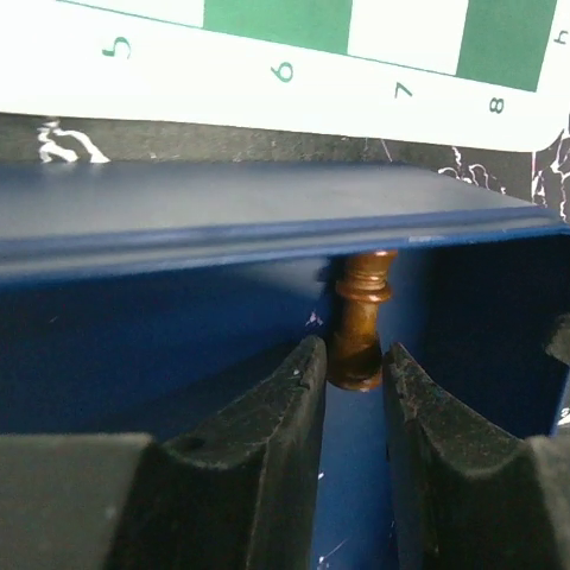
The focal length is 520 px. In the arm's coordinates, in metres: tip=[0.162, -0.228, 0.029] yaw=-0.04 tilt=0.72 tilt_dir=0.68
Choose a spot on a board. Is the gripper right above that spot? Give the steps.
Board: pixel (444, 71)
Spot straight below the gripper: (351, 351)
Error right in the image: about 0.039 m
Error up in the image: about 0.074 m
Image right, in the arm's axes = (cos(yaw), sin(yaw)) = (cos(-0.04), sin(-0.04)) = (0.999, -0.040)
Image up, in the arm's axes = (-sin(yaw), cos(yaw)) = (0.040, 0.999)
Move = error right * image right + error up * image up = 0.039 * (0.999, -0.040) + 0.074 * (0.040, 0.999) = (0.042, 0.072) m
Target = tip + move = (0.162, -0.228) + (0.042, 0.072) = (0.204, -0.156) m
Distance to move = sqrt(0.042^2 + 0.072^2) = 0.083 m
Lined up (within 0.02 m)? 0.083 >= 0.02, so no
